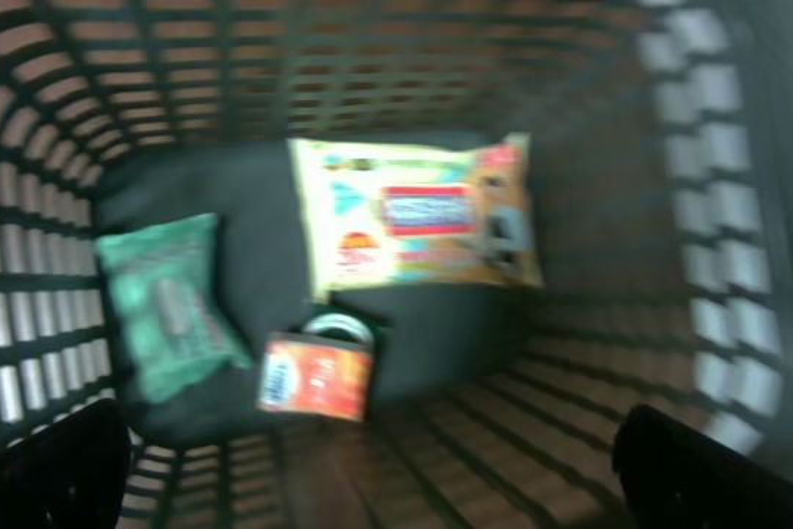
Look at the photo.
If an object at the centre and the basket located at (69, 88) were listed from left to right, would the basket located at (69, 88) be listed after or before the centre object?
before
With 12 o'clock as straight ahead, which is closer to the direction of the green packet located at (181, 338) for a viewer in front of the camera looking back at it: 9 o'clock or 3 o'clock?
3 o'clock
